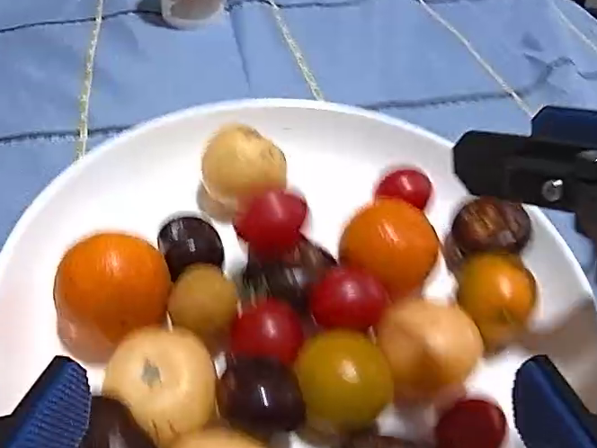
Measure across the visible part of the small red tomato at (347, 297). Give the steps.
True size ~ 3.1 cm
Endpoints: (310, 296), (389, 300)
Size in pixels = sqrt((389 - 310)**2 + (300 - 296)**2) = 79 px
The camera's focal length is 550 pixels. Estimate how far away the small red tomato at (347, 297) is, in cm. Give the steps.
Distance from the camera = focal length * true size / size in pixels = 550 * 3.1 / 79 = 21.6 cm
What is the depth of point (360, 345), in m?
0.190
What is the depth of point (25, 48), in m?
0.393
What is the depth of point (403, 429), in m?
0.204
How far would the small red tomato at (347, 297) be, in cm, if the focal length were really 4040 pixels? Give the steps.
Distance from the camera = focal length * true size / size in pixels = 4040 * 3.1 / 79 = 158.5 cm
